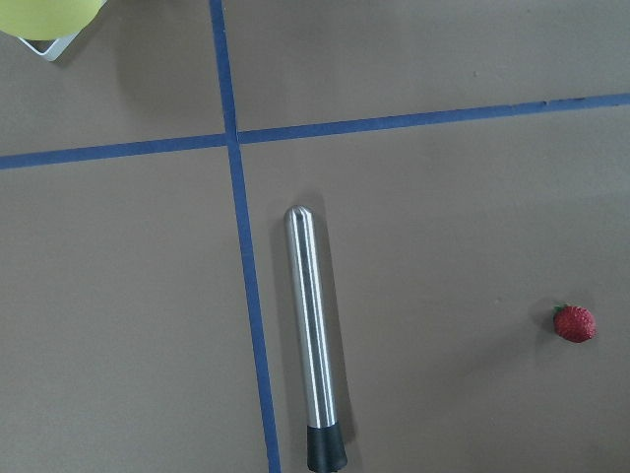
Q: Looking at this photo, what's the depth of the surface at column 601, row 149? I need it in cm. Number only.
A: 39.6
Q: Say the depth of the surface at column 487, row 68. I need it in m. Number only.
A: 0.383
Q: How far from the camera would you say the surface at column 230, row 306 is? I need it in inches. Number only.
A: 14.5
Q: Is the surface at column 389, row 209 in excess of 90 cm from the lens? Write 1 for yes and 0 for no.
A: 0
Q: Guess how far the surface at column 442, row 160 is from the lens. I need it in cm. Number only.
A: 38.2
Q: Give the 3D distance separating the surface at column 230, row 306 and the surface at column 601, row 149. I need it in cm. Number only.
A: 34.4
